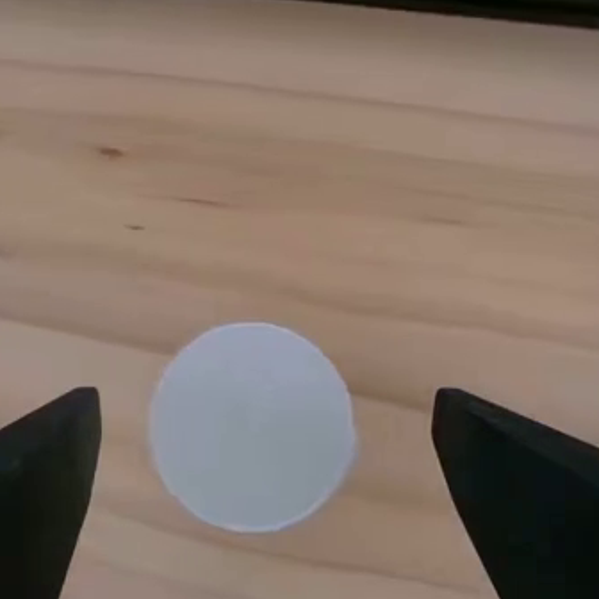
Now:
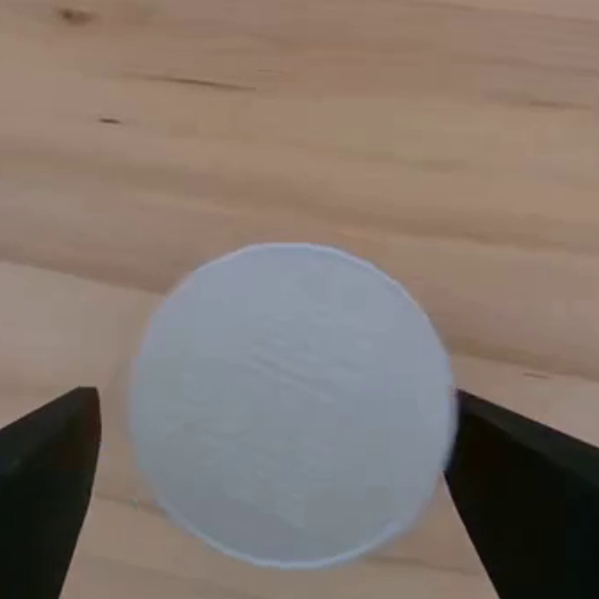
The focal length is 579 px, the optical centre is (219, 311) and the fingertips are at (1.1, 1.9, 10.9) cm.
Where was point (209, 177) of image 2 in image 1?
[208, 270]
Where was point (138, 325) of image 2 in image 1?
[153, 379]
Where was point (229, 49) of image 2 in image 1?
[225, 178]
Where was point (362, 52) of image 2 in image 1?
[324, 184]
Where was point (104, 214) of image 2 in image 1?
[129, 296]
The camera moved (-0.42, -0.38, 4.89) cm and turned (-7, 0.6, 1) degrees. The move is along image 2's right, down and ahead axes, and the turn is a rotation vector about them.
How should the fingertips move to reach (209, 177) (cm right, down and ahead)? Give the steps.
Same point in image 1: (208, 270)
Lens distortion: small
With the camera's turn undone = (208, 270) rotated by (7, -0.6, -1) degrees = (200, 198)
Shift in y = 198 - 177 = 21 px
Pixels from centre = 198 - 311 = -113 px
Depth = (focal length * move down - pixels from centre * move ahead) / shift = (579 * (-0.38) - (-113) * 4.89) / 21 = (-220.02 - (-552.57)) / 21 = 332.55 / 21 = 15.8 cm
Right of the camera = (x - centre x) * depth / focal length = (209 - 219) * 15.8 / 579 = -0.3 cm
Down from the camera = (y - centre y) * depth / focal length = (177 - 311) * 15.8 / 579 = -3.7 cm
From the fingertips = (right, down, depth) - fingertips = (-0.3, -3.7, 15.8) - (1.1, 1.9, 10.9) = (-1.4, -5.6, 4.9) cm
Would closing now pinch that exact spot? no
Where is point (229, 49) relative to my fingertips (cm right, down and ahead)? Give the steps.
Same point in image 1: (225, 178)
Lens distortion: small
With the camera's turn undone = (225, 178) rotated by (7, -0.6, -1) degrees = (216, 101)
Shift in y = 101 - 49 = 52 px
Pixels from centre = 101 - 311 = -210 px
Depth = (focal length * move down - pixels from centre * move ahead) / shift = (579 * (-0.38) - (-210) * 4.89) / 52 = (-220.02 - (-1026.9)) / 52 = 806.88 / 52 = 15.5 cm
Right of the camera = (x - centre x) * depth / focal length = (229 - 219) * 15.5 / 579 = 0.3 cm
Down from the camera = (y - centre y) * depth / focal length = (49 - 311) * 15.5 / 579 = -7.0 cm
From the fingertips = (right, down, depth) - fingertips = (0.3, -7.0, 15.5) - (1.1, 1.9, 10.9) = (-0.8, -8.9, 4.6) cm
Would closing now pinch that exact spot? no
